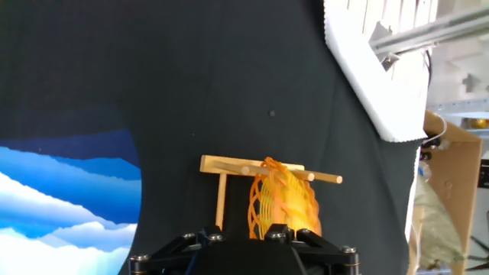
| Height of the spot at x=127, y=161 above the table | 0.0cm. |
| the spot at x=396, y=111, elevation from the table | 3.7cm. |
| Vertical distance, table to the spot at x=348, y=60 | 2.1cm. |
